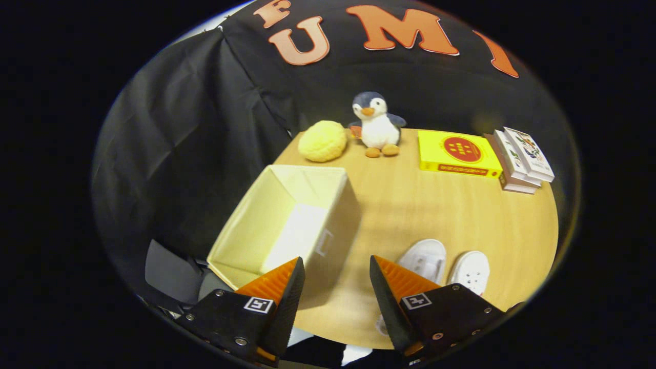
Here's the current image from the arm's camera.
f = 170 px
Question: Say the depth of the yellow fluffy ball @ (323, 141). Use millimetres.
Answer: 494

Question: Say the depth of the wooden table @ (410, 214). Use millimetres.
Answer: 354

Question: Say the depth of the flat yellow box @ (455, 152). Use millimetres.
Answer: 375

